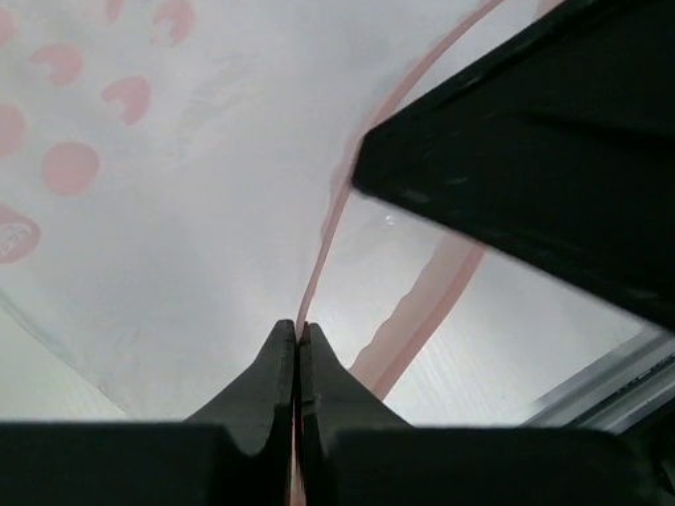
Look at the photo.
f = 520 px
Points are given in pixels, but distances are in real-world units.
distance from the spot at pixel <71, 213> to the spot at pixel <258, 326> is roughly one hundred thirty-six millimetres
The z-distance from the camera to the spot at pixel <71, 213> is three hundred twelve millimetres.
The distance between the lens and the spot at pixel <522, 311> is three hundred sixty-six millimetres.
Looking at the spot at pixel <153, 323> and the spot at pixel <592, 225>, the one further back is the spot at pixel <153, 323>.
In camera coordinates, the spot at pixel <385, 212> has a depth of three hundred fifty-one millimetres.
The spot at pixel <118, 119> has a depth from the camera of three hundred twenty-four millimetres.
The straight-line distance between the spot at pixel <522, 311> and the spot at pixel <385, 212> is one hundred twenty millimetres.
